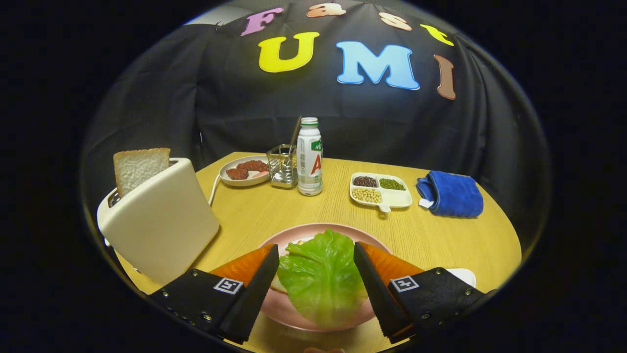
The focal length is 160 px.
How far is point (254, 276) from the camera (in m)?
0.08
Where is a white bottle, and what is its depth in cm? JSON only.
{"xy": [310, 138], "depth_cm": 30.6}
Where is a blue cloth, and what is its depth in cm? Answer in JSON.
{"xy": [449, 189], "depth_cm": 29.2}
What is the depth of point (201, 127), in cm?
77.5
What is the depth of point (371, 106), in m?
0.59
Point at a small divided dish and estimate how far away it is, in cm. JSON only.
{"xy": [395, 197], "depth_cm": 34.9}
